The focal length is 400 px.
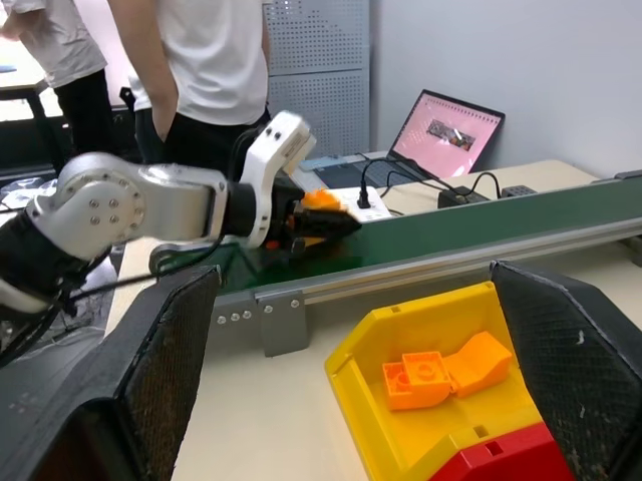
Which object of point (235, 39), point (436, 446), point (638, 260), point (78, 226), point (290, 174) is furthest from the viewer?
point (235, 39)

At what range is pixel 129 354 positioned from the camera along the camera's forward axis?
6.2 centimetres

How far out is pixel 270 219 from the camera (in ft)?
1.18

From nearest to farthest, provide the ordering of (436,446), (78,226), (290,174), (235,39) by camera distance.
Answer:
(436,446), (78,226), (290,174), (235,39)

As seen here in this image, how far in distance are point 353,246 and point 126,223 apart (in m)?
0.21

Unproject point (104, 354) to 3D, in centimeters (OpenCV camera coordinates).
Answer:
(-3.4, 1.8, 6.3)

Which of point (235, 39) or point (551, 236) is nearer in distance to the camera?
point (551, 236)

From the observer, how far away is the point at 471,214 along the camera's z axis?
0.45m

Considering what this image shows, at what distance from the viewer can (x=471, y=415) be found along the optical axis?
1.002 feet

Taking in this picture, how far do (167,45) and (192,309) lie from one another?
3.178ft

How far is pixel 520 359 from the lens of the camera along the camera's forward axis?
3.57 inches

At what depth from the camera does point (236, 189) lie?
0.34m

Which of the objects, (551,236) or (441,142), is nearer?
(551,236)

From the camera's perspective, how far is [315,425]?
0.31m

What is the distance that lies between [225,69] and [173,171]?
28.26 inches

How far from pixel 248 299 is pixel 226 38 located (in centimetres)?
77.2

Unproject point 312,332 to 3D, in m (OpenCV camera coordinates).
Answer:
(-0.004, 0.090, 0.392)

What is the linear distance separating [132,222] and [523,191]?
0.55 meters

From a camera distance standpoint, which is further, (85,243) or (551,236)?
(551,236)

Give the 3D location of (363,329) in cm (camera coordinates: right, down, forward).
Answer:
(3.7, 6.9, 31.2)

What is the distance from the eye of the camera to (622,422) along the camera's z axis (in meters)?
0.06

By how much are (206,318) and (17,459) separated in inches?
1.81

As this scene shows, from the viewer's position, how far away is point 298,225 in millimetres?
374
